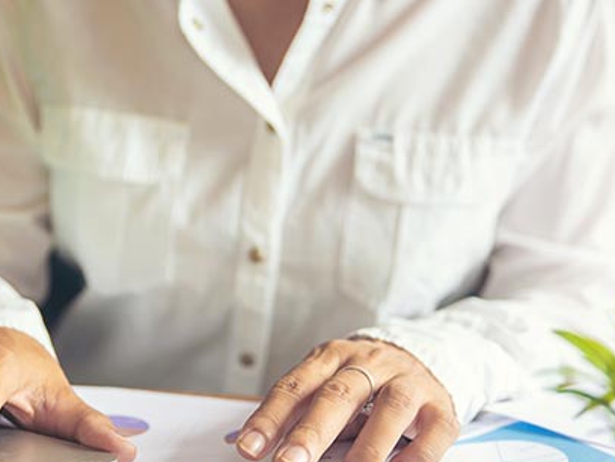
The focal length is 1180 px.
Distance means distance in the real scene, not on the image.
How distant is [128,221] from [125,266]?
0.15ft

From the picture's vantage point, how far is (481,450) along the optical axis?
31.6 inches

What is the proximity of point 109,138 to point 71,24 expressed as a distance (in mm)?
114

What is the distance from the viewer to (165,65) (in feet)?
3.62

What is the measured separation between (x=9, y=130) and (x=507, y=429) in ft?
1.87

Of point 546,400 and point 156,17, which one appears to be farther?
point 156,17

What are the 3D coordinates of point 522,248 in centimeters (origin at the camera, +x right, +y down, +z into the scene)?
(20, 2, 112)

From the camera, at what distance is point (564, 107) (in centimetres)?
111

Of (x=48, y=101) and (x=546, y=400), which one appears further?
(x=48, y=101)

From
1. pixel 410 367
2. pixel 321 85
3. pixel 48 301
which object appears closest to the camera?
pixel 410 367

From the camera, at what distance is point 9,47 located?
113 centimetres

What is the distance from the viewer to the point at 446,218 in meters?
1.11

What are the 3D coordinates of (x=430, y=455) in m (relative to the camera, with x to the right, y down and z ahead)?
(0.08, 0.14, 0.74)

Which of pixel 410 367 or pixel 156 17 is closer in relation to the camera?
pixel 410 367

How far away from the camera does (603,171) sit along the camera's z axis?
1109mm

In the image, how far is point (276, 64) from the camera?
1.10 metres

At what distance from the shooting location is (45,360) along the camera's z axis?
0.81 metres

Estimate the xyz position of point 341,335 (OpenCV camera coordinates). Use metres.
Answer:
(0.03, 0.10, 1.12)

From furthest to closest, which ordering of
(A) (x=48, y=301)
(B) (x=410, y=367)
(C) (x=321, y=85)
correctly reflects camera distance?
1. (A) (x=48, y=301)
2. (C) (x=321, y=85)
3. (B) (x=410, y=367)

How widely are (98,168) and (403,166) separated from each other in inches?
11.3

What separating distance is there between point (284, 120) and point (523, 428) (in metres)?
0.37

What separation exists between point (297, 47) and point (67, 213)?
0.92 feet

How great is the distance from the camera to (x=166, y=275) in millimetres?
1124
